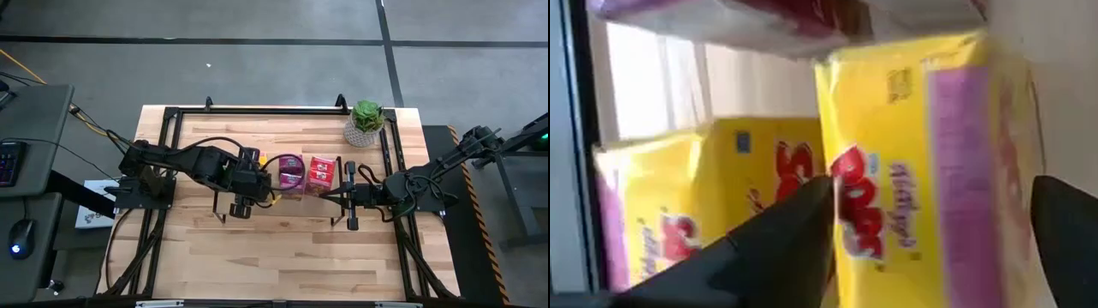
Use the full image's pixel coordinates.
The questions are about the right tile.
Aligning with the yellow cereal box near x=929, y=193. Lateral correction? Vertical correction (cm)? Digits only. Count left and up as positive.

[0.3, 0.5]

